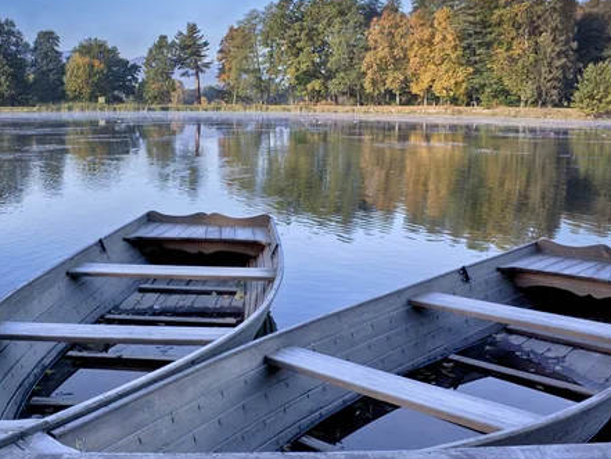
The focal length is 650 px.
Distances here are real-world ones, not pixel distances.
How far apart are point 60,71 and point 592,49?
54888mm

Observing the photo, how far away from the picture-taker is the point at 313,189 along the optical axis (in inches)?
668

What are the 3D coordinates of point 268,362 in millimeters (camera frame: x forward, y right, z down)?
(4002, -231, 820)

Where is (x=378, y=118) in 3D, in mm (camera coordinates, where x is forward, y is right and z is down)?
(57433, 6347, -9622)

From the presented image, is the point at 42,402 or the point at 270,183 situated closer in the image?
the point at 42,402

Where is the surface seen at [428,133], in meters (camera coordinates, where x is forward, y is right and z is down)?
(38.05, 7.05, -5.48)

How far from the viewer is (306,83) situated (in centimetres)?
7045

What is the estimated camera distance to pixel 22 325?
14.7 feet

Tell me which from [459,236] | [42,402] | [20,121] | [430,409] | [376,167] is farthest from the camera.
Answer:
[20,121]

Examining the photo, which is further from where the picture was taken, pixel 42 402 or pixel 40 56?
pixel 40 56

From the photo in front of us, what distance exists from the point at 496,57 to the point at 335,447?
188 feet

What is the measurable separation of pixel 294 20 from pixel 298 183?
58.2m

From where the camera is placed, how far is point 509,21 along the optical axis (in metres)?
56.8

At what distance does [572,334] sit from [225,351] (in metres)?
2.81

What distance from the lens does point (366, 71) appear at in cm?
6415

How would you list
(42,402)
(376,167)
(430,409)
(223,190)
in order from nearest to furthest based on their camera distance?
(430,409) < (42,402) < (223,190) < (376,167)

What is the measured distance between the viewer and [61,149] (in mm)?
27057

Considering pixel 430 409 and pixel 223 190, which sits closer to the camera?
pixel 430 409

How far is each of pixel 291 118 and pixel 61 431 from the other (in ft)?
185

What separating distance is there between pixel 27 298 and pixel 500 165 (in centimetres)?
1951

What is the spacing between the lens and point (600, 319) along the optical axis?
7.04 metres

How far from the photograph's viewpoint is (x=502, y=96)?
2299 inches

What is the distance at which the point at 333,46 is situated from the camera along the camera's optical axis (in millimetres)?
66910
